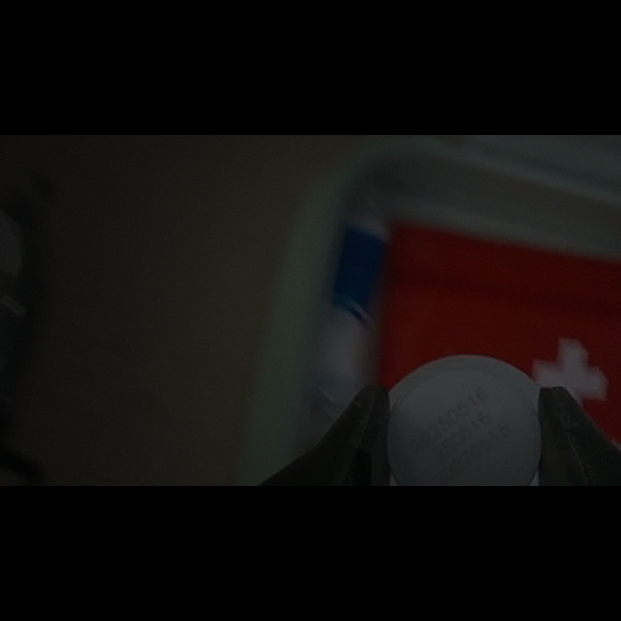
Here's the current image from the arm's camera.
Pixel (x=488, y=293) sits 346 millimetres from the camera.
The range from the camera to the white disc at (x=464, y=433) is 122 millimetres.
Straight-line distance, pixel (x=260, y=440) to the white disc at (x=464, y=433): 224 millimetres.
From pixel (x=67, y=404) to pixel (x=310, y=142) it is 157 millimetres.
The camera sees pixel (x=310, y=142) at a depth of 359 millimetres.
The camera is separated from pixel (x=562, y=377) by 352 millimetres.
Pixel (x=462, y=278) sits 344 millimetres from the camera.
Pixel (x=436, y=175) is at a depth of 313 millimetres.
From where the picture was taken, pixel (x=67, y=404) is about 345 millimetres away.
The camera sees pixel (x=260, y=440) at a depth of 338 millimetres.
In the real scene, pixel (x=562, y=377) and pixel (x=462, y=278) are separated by 72 millimetres, point to point.
